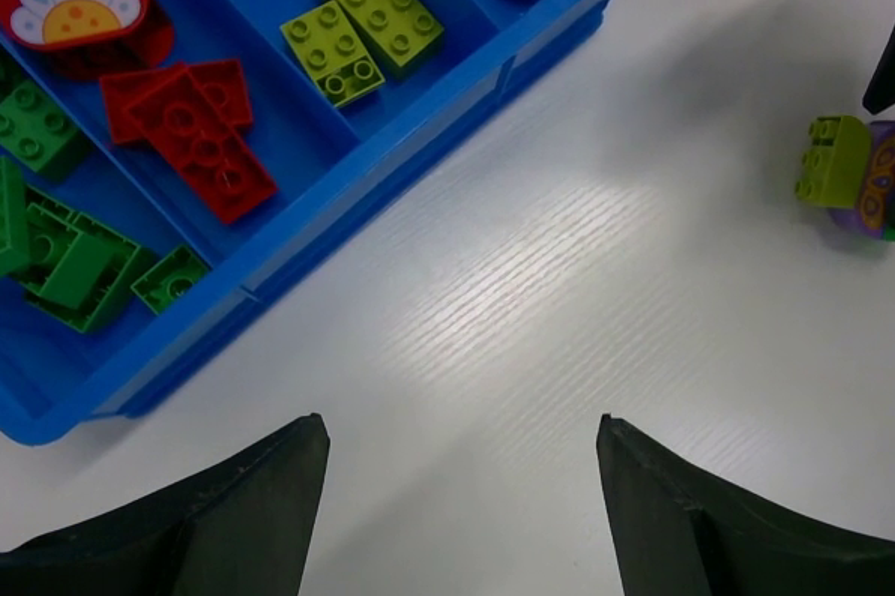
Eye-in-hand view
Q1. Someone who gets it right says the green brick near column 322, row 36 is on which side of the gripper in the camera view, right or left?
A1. left

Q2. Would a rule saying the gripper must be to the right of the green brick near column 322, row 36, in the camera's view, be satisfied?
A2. yes

